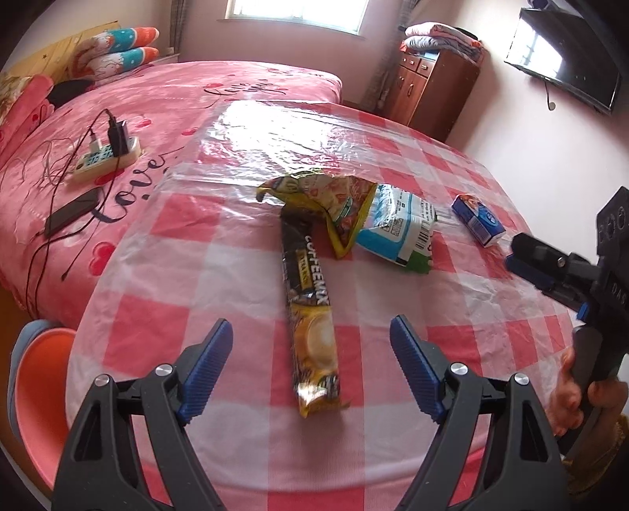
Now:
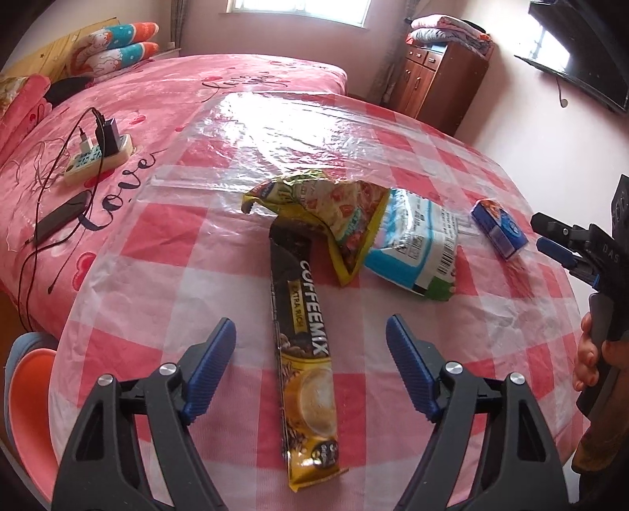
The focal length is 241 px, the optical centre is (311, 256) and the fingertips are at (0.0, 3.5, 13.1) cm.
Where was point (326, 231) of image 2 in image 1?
[324, 215]
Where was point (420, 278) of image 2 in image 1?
[402, 252]
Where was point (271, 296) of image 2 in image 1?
[282, 263]
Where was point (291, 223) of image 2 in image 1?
[296, 209]
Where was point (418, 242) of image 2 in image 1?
[399, 222]
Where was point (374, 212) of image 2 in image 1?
[363, 202]
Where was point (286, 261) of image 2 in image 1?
[294, 236]
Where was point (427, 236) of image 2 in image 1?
[407, 218]
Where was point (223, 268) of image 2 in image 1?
[242, 244]
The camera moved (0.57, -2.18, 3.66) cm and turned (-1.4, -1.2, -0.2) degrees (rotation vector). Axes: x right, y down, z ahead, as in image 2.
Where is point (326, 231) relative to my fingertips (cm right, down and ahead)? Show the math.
Match in image 1: (324, 215)
Lens distortion: small
With the camera's turn undone = (324, 215) rotated by (1.4, 1.2, 0.2) degrees = (329, 209)
Shift in y = 209 − 231 = -22 px
Pixels from centre = 209 − 256 = -47 px
Depth = (focal length × move down − pixels from centre × move ahead) ÷ shift = (241 × (-2.18) − (-47) × 3.66) ÷ (-22) = (-525.38 − (-172.02)) ÷ (-22) = -353.36 ÷ (-22) = 16.1 cm
Right of the camera = (x − centre x) × depth ÷ focal length = (326 − 311) × 16.1 ÷ 241 = 1.0 cm
Down from the camera = (y − centre y) × depth ÷ focal length = (231 − 256) × 16.1 ÷ 241 = -1.7 cm
From the fingertips = (right, down, depth) − fingertips = (1.0, -1.7, 16.1) − (0.0, 3.5, 13.1) = (1.0, -5.2, 3.0) cm
Would closing now pinch that exact spot? no
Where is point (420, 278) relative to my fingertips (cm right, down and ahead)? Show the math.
Match in image 1: (402, 252)
Lens distortion: small
With the camera's turn undone = (402, 252) rotated by (1.4, 1.2, 0.2) degrees = (408, 246)
Shift in y = 246 − 278 = -32 px
Pixels from centre = 246 − 256 = -10 px
Depth = (focal length × move down − pixels from centre × move ahead) ÷ shift = (241 × (-2.18) − (-10) × 3.66) ÷ (-32) = (-525.38 − (-36.6)) ÷ (-32) = -488.78 ÷ (-32) = 15.3 cm
Right of the camera ≈ 7.5 cm
Down from the camera ≈ 1.5 cm
From the fingertips = (right, down, depth) − fingertips = (7.5, 1.5, 15.3) − (0.0, 3.5, 13.1) = (7.5, -2.0, 2.2) cm
Would closing now pinch that exact spot? no
